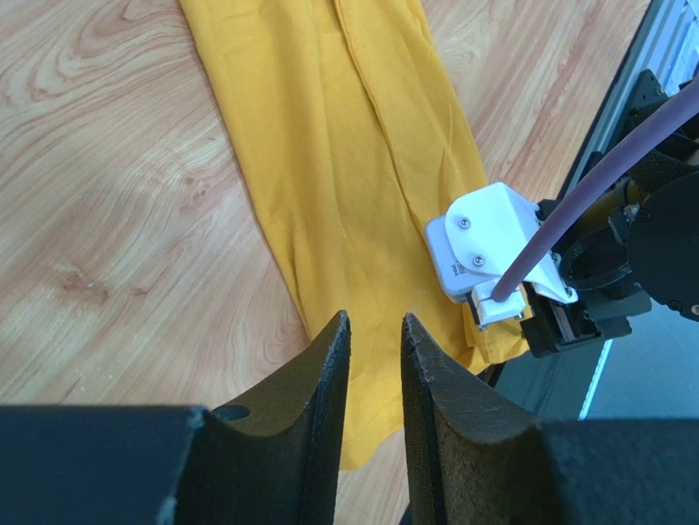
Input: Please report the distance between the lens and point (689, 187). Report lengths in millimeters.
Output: approx. 150 millimeters
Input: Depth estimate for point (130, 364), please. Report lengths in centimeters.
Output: approx. 29.0 centimeters
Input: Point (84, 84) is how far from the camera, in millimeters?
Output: approx. 295 millimeters
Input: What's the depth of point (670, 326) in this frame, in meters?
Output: approx. 0.573 meters
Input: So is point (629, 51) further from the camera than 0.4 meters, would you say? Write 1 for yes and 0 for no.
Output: 1
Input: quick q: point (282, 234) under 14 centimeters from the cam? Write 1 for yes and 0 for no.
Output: 0
